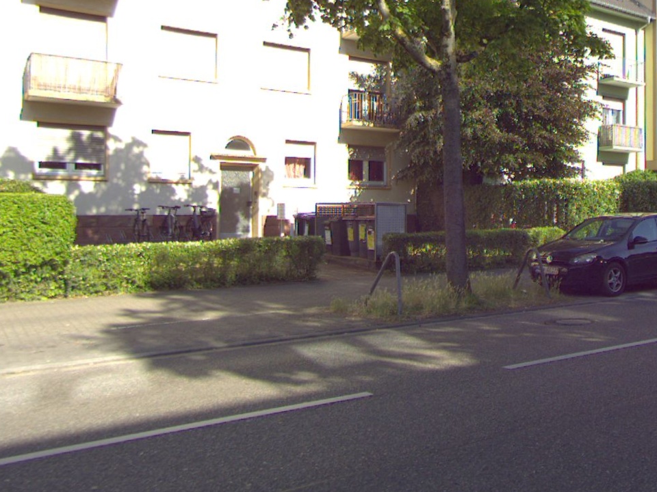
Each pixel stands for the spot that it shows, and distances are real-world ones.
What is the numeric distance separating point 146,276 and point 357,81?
41.9ft

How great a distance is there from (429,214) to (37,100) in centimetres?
1255

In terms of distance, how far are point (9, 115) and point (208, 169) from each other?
5.29 meters

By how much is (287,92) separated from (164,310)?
12844mm

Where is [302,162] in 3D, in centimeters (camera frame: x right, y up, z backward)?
(-82, 276, -2316)

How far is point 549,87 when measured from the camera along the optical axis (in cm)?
1939

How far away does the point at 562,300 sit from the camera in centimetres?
1091

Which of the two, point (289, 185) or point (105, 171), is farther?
point (289, 185)

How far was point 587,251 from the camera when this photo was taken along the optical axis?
11.6 metres

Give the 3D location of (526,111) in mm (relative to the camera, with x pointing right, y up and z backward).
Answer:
(6189, 4020, -20256)

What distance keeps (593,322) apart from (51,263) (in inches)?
352

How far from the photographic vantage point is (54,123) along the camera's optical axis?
748 inches

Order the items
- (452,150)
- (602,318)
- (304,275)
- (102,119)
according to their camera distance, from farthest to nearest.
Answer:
1. (102,119)
2. (304,275)
3. (452,150)
4. (602,318)

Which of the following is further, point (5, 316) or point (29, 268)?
point (29, 268)

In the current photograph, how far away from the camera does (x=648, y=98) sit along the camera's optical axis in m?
30.2

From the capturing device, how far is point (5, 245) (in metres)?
11.3

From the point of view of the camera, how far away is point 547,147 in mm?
20583

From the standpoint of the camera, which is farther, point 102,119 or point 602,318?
point 102,119

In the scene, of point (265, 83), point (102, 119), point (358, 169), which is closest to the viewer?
point (102, 119)

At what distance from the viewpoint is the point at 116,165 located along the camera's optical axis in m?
19.6

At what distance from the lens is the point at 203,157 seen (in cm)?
2075

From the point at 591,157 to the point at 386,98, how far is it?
11314 mm

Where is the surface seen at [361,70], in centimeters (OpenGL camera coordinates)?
(119, 592, -2337)
